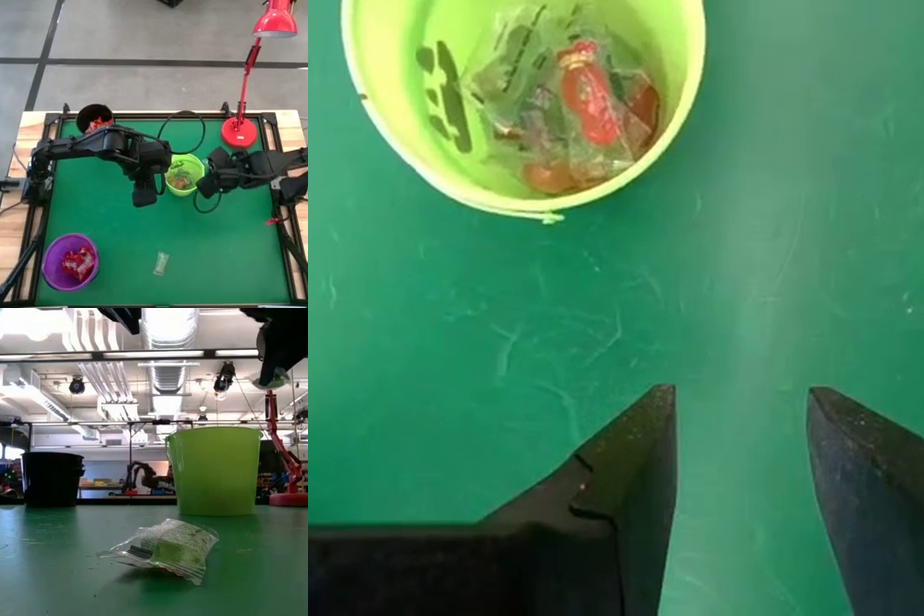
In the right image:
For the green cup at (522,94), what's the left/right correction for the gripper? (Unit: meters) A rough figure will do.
Left 0.10 m.
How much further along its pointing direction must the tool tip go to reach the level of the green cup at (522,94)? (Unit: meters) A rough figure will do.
0.23 m.
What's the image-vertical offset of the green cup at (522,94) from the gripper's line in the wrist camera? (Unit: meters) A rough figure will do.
Up 0.06 m.
